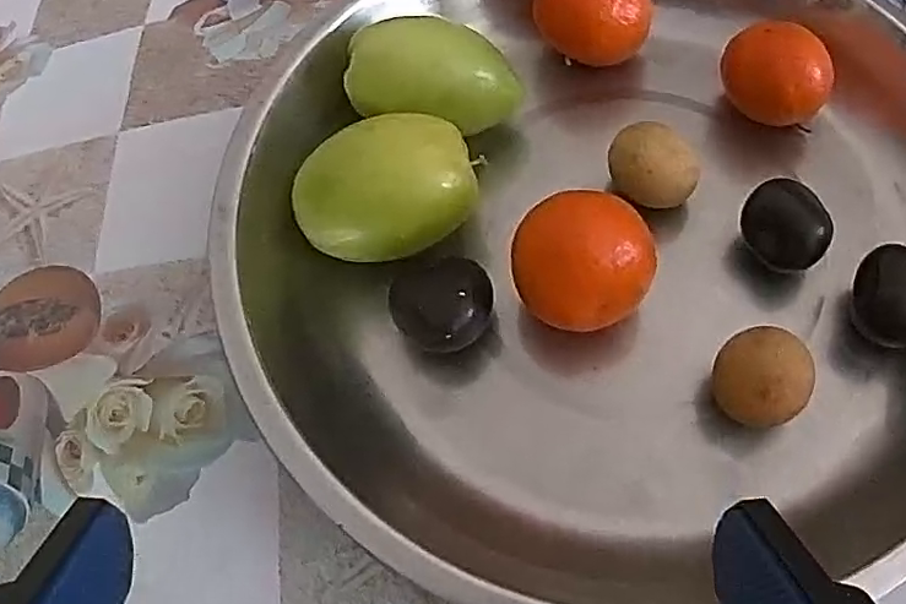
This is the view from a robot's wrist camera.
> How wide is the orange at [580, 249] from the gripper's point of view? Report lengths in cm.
Roughly 3.6 centimeters.
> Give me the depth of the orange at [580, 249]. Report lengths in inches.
Roughly 6.9 inches.
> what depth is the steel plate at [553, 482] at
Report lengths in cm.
Roughly 18.2 centimeters.
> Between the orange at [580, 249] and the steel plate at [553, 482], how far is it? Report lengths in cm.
Roughly 5.8 centimeters.
